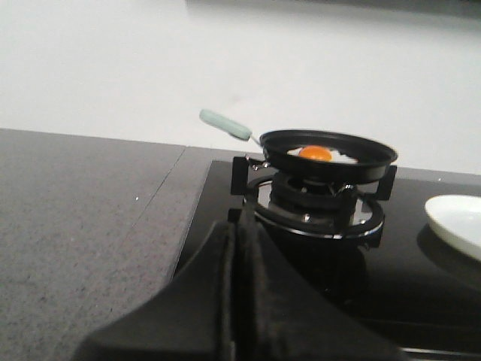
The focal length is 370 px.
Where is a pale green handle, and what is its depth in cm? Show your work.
Location: (214, 119)
Endpoints: (200, 112), (250, 136)
Size in the image = √((250 - 200)² + (136 - 112)²) = 55 px
Real size ≈ 6.4 cm
Depth = focal length × real size / size in the image = 370 × 6.4 / 55 = 43.1 cm
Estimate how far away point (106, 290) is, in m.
0.29
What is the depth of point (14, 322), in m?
0.25
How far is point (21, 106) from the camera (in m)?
0.72
